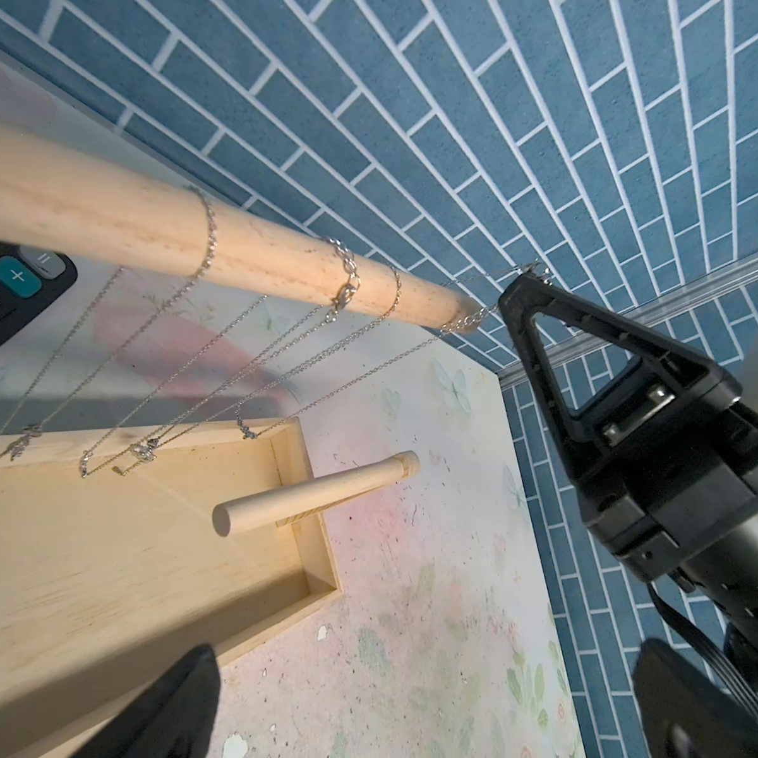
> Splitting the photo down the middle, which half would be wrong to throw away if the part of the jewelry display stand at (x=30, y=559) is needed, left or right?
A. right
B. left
B
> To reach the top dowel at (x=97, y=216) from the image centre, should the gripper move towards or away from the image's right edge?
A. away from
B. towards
A
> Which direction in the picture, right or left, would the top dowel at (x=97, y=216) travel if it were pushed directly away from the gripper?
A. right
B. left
B
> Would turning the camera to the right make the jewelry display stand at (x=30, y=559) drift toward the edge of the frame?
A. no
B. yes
B
